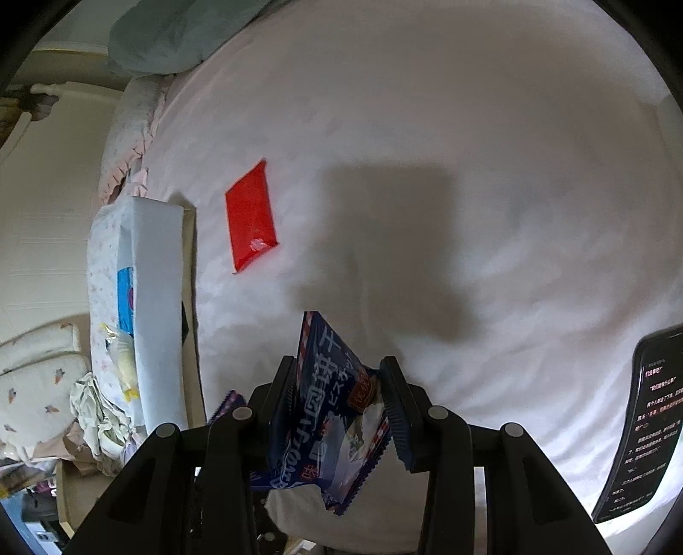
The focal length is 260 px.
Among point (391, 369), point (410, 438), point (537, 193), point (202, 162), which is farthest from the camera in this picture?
point (202, 162)

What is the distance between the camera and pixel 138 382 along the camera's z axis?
0.231 m

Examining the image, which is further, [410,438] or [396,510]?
[396,510]

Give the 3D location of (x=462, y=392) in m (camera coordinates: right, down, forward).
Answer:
(0.084, 0.064, 0.155)

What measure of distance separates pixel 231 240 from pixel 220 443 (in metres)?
0.237

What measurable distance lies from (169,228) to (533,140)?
0.375 m

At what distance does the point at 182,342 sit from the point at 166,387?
0.202ft

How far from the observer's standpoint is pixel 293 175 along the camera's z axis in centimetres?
22.5

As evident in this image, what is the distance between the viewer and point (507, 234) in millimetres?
138

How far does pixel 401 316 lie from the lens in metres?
0.178

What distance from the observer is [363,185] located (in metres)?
0.190

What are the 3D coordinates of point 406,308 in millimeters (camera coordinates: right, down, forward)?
(46, 8, 176)

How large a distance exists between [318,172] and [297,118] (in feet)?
0.261

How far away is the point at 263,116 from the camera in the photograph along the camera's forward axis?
24.8 centimetres

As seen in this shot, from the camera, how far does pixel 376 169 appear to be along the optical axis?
0.184m

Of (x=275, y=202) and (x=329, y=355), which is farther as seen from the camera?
(x=275, y=202)

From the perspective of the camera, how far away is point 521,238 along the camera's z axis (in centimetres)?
13.3
